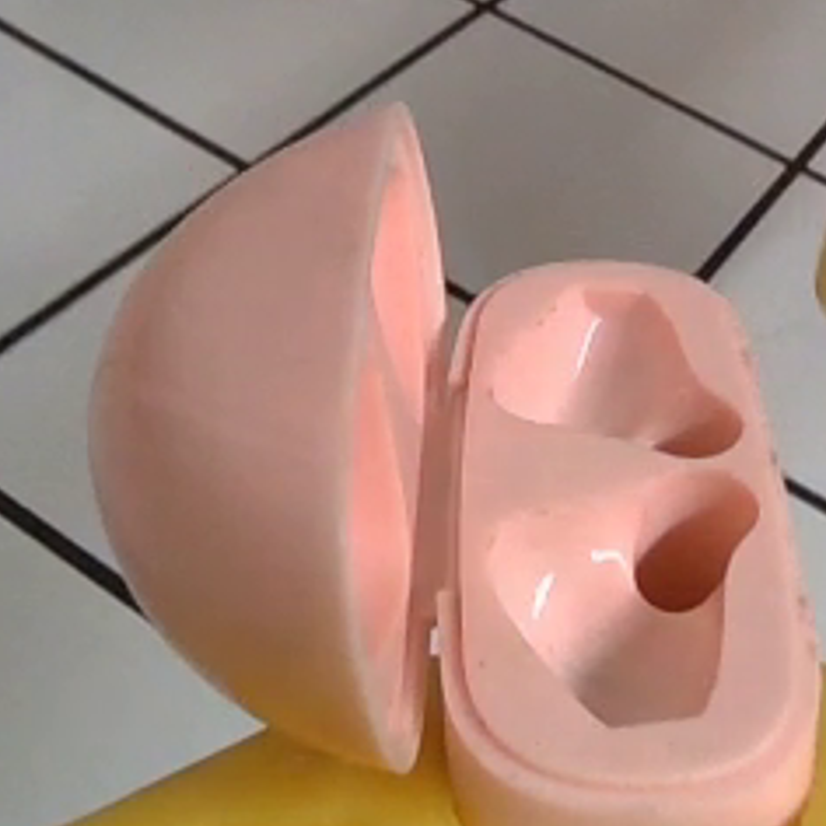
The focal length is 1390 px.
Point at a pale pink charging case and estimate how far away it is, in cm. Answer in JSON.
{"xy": [565, 502], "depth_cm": 8.2}
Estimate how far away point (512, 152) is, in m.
0.348
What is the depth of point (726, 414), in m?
0.091
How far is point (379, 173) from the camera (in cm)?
8.1
